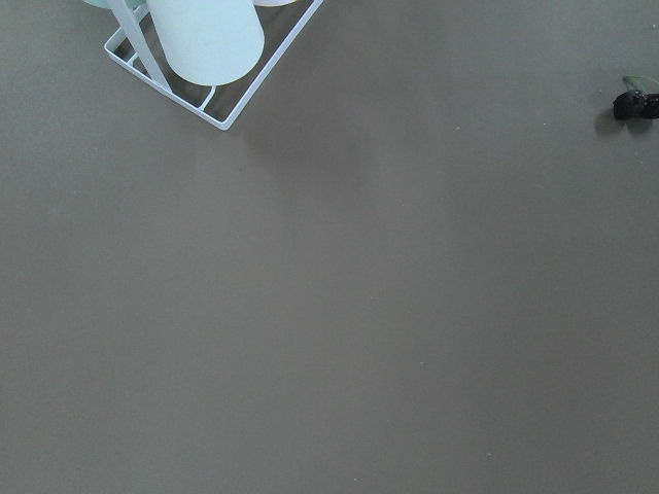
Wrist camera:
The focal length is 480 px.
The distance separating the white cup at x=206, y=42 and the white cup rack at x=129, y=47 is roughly 0.171 meters.
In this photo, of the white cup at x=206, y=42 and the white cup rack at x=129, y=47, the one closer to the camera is the white cup.
